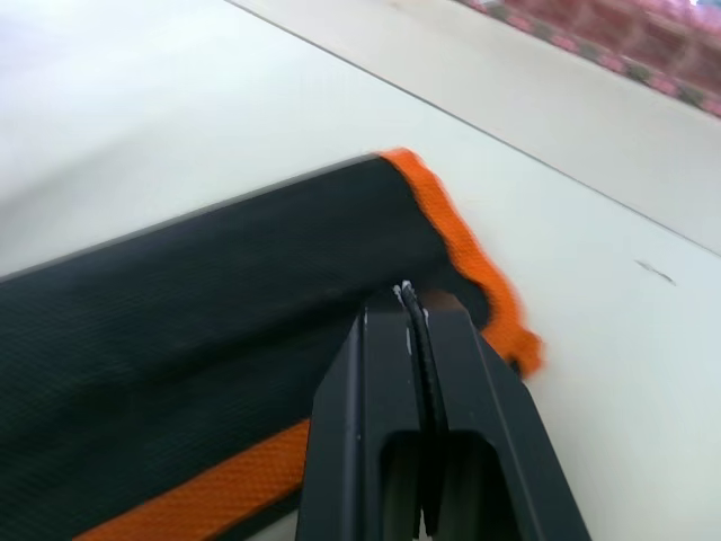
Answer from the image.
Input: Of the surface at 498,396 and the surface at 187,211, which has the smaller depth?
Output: The surface at 498,396.
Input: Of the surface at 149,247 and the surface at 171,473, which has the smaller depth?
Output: The surface at 171,473.
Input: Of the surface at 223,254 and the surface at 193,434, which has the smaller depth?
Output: The surface at 193,434.
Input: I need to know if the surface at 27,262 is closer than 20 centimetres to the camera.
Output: Yes.
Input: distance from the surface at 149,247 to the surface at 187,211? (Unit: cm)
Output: About 1.7 centimetres.
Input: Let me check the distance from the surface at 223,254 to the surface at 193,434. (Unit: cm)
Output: About 4.1 centimetres.
